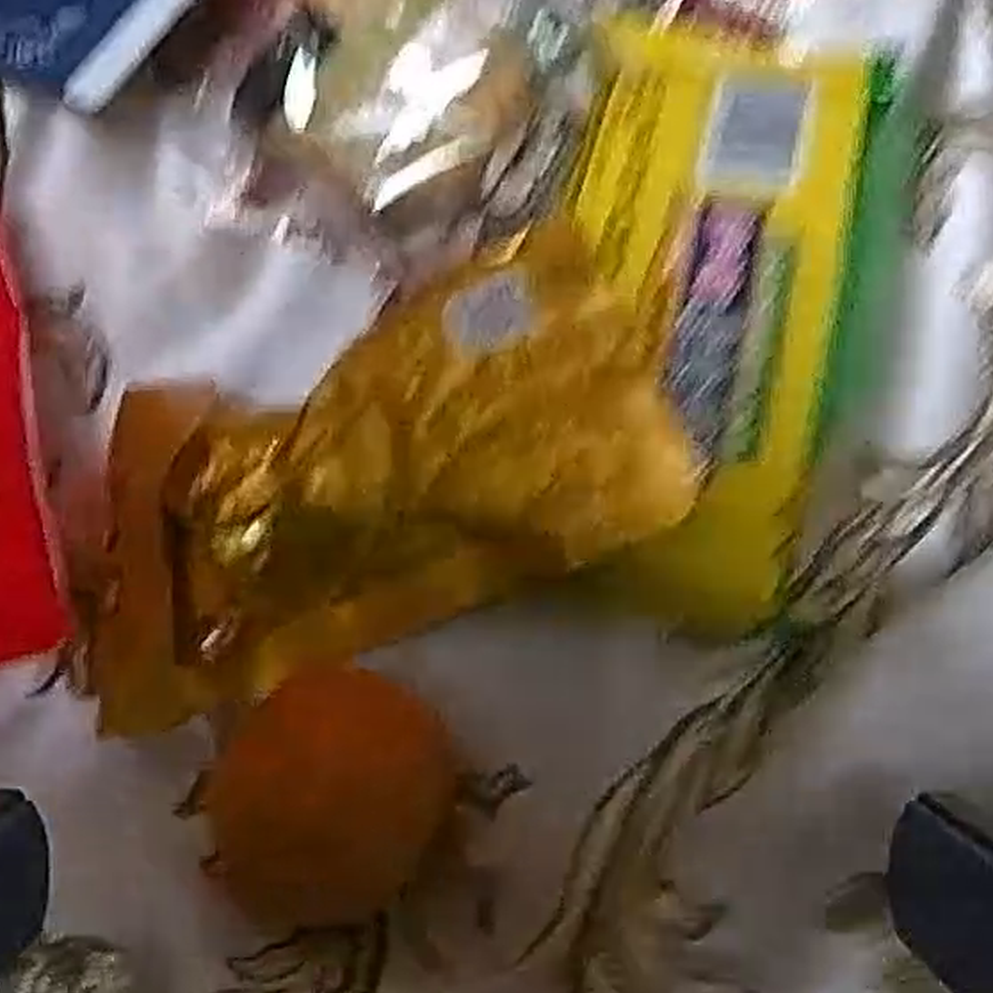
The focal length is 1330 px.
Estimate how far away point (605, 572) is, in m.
0.201
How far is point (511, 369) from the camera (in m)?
0.211
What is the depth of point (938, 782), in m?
0.165
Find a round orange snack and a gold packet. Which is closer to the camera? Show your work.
Round orange snack: at (331, 787), depth ≈ 18.2 cm
Gold packet: at (490, 442), depth ≈ 20.6 cm
Depths: 18.2 < 20.6
Answer: round orange snack
